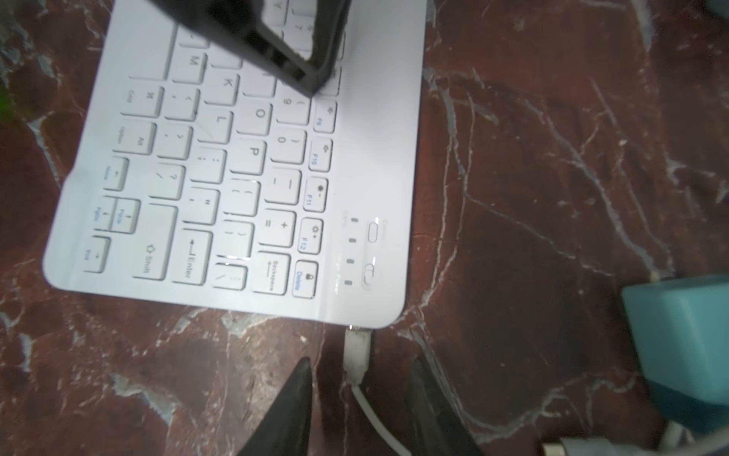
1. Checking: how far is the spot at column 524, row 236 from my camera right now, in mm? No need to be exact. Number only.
111
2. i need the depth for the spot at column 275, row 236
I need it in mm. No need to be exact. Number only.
107
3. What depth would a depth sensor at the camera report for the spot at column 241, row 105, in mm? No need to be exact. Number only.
115
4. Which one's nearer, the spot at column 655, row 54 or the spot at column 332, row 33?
spot at column 332, row 33
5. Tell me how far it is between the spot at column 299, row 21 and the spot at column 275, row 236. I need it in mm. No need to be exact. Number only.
94
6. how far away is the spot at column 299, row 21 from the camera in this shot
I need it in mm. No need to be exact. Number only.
119
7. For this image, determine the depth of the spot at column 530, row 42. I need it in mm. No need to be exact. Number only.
122
